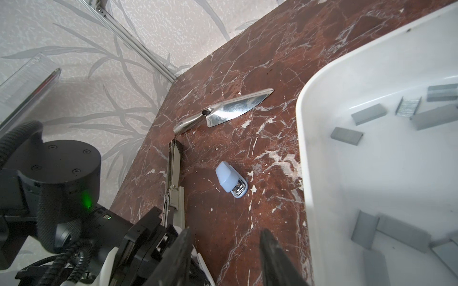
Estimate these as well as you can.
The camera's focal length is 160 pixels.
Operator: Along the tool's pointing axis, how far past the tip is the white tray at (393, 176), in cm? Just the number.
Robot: 5.4
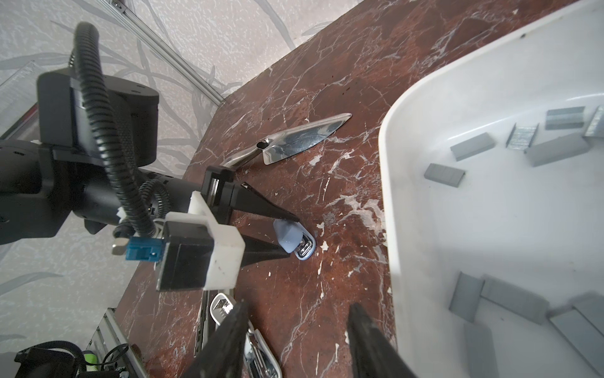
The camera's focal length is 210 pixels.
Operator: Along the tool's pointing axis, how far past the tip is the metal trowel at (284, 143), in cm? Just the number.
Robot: 28.8
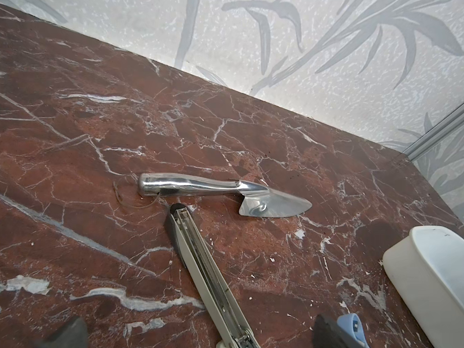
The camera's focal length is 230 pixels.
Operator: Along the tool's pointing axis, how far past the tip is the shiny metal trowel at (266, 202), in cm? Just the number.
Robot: 23.9
